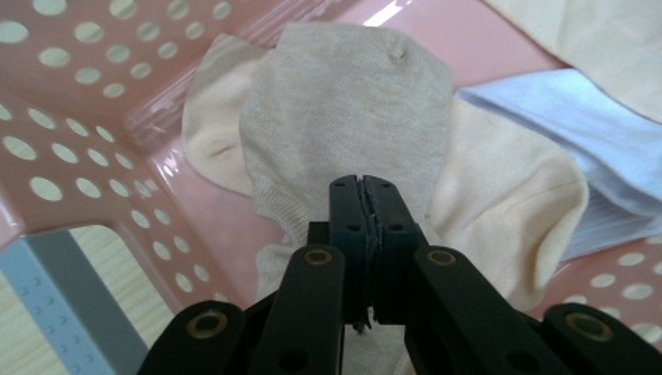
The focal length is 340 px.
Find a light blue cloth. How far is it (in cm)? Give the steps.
Location: (550, 100)
Edge pixels: (536, 73), (641, 236)
Apparent size = sqrt((641 - 536)^2 + (236 - 73)^2) = 194 px
Physical size ≈ 8.4 cm
Distance = focal length * physical size / apparent size = 340 * 8.4 / 194 = 14.7 cm
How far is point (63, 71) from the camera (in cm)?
12.6
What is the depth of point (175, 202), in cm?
16.5
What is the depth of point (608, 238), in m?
0.150
